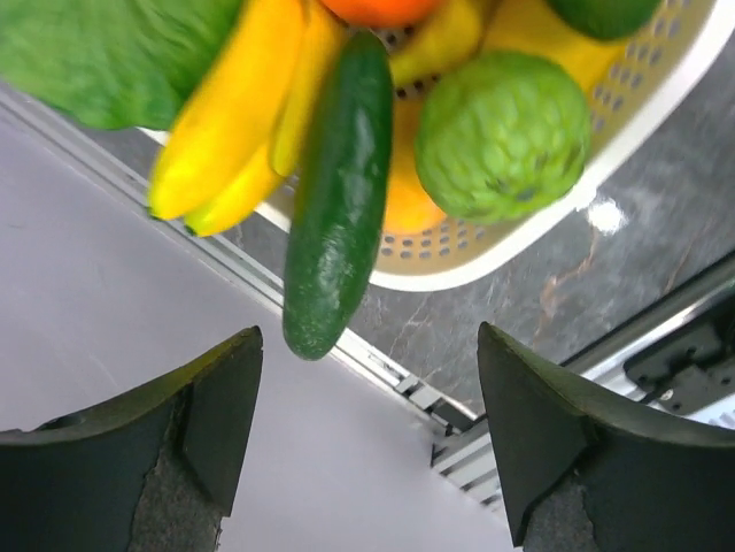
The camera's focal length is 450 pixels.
Q: ok so point (693,166) and point (519,459), which one is further away from the camera in this shot
A: point (693,166)
Q: Which one is farther, camera-wise: point (71,128) or point (690,28)?
A: point (71,128)
Q: How far from the camera would you say point (580,133) is, in cm?
A: 18.1
